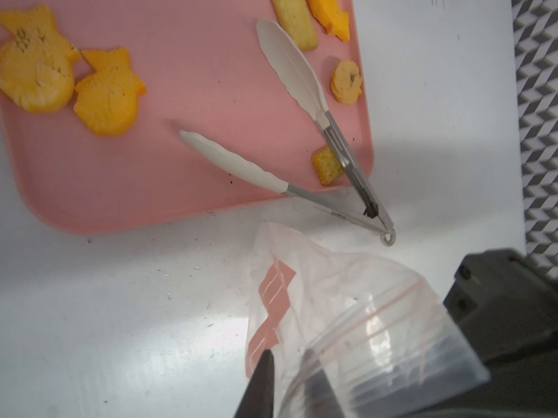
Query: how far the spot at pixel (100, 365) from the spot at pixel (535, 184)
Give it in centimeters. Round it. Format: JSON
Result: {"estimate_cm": 81}
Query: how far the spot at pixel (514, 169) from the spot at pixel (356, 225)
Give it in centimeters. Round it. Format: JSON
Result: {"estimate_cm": 49}
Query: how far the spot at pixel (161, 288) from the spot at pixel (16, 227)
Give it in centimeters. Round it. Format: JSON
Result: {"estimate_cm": 10}
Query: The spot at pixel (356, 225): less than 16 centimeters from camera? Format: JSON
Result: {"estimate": false}
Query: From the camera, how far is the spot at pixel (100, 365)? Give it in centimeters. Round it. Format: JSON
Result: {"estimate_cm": 16}
